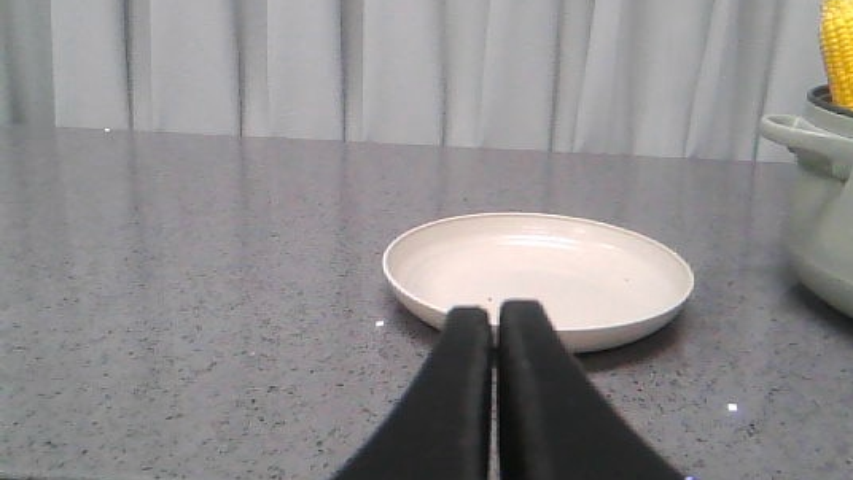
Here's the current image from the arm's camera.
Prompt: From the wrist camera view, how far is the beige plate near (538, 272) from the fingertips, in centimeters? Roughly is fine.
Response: That's about 43 centimeters.

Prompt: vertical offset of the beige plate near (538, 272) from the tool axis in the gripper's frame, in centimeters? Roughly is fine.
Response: It's 20 centimeters down.

